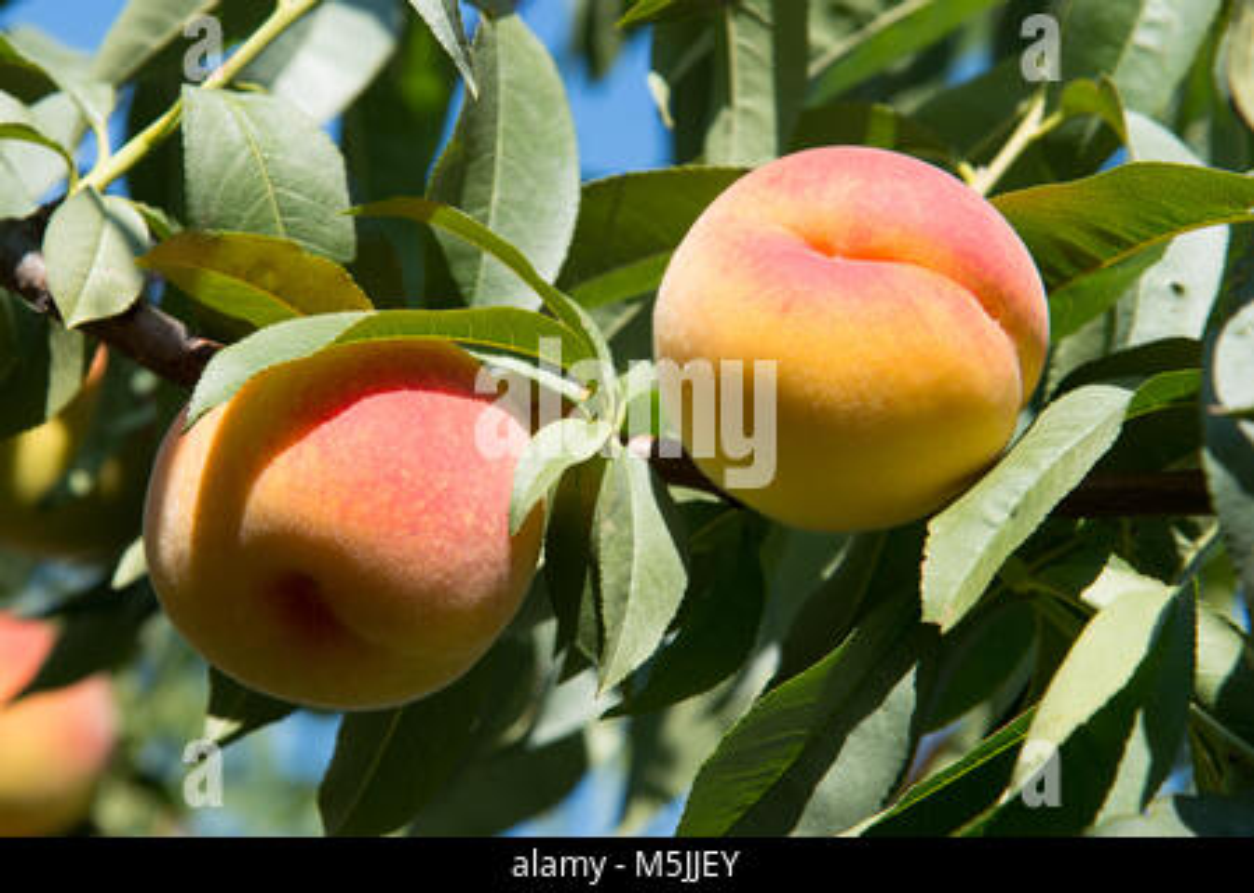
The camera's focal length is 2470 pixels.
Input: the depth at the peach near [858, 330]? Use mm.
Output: 448 mm
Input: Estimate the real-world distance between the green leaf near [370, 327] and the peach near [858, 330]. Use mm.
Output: 91 mm
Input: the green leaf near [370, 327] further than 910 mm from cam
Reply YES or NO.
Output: NO
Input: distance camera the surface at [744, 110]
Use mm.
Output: 605 mm
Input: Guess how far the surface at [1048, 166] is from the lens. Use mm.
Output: 616 mm
